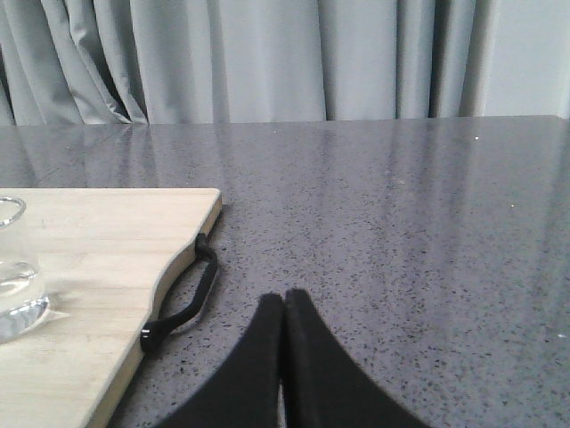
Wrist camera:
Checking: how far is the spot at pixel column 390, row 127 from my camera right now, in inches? That's 25.4 in.
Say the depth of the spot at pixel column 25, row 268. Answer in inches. It's about 9.7 in away.
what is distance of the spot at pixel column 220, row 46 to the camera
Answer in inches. Somewhere near 27.5 in.
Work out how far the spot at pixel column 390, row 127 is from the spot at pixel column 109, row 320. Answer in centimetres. Somewhere around 51.4 cm.
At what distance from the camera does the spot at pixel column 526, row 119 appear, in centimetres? Somewhere near 65.3 cm.
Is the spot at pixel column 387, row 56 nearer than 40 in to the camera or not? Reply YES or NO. YES.
